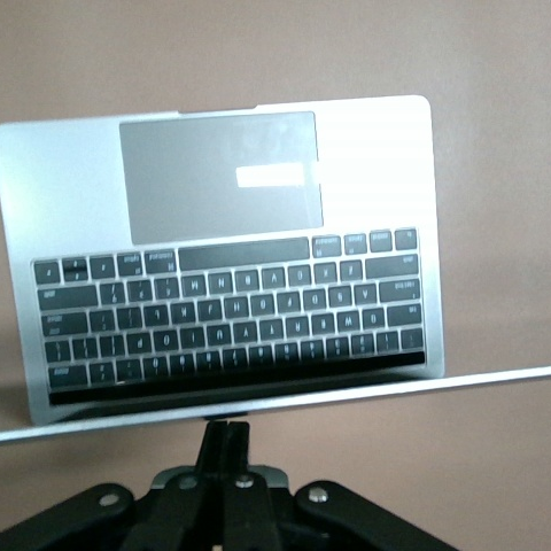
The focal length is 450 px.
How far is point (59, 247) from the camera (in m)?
0.304
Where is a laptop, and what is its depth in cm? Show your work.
Location: (218, 263)
Edge pixels: (12, 276), (438, 246)
Span in the image = √((438 − 12)² + (276 − 246)²) = 427 px
True span ≈ 30.3 cm
Distance = focal length × true span ÷ span in the image = 450 × 30.3 ÷ 427 = 31.9 cm
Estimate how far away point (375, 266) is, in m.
0.324
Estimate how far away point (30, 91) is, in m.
0.301
